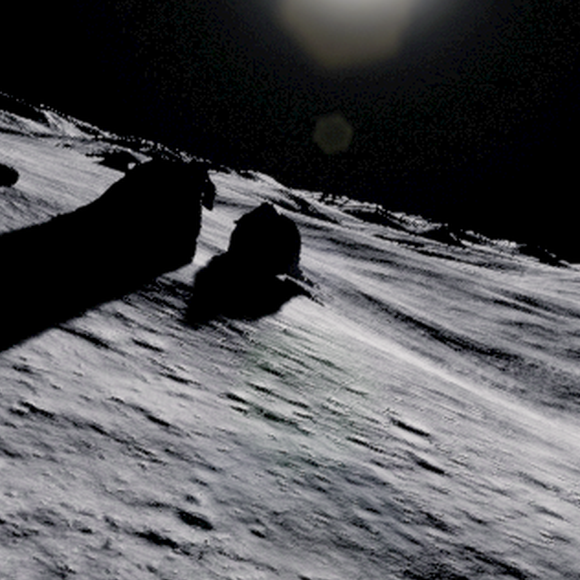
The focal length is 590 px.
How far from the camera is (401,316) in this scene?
75557 mm

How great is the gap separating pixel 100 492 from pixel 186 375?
7383 mm

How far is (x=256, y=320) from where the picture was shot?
3009 cm

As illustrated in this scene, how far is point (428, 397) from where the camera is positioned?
27756 millimetres

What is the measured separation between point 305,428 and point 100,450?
6.59 meters

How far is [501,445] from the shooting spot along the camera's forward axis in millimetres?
24281

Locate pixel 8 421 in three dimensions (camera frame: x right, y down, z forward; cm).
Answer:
(-619, 276, 1415)

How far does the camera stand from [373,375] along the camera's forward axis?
27875 millimetres

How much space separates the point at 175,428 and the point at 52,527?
493 centimetres

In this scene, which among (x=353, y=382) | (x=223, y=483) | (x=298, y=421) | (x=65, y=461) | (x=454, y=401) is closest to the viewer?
(x=65, y=461)

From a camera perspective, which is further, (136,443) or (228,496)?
(136,443)

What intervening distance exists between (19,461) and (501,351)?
76017 mm

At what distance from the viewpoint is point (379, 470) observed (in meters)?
17.4

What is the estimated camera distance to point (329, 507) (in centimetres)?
1475

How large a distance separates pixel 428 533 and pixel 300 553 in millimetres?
3892

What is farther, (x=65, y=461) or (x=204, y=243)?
(x=204, y=243)

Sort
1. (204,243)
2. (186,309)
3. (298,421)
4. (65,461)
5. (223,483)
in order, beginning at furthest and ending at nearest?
(204,243)
(186,309)
(298,421)
(223,483)
(65,461)

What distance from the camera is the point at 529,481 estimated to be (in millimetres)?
20883

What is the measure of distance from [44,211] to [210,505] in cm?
2711

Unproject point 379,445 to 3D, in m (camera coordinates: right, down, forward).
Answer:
(2.86, 4.69, 19.31)

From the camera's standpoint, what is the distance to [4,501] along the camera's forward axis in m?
11.6

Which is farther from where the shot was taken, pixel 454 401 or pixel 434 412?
pixel 454 401

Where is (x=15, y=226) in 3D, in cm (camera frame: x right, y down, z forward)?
(-1358, -335, 3009)
